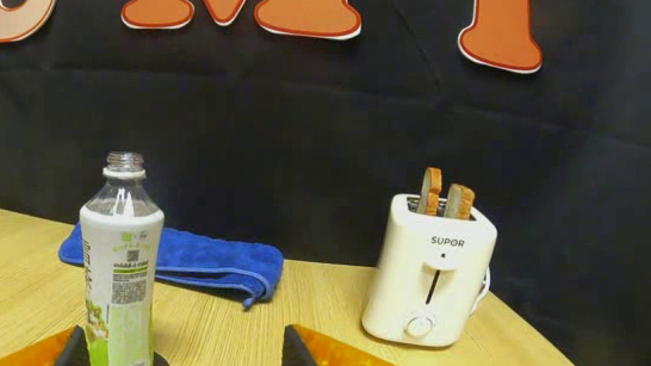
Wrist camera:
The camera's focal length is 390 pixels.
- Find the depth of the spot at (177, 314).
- about 38.3 cm
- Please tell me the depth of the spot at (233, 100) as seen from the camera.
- about 50.5 cm
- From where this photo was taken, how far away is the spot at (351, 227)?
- about 57.5 cm
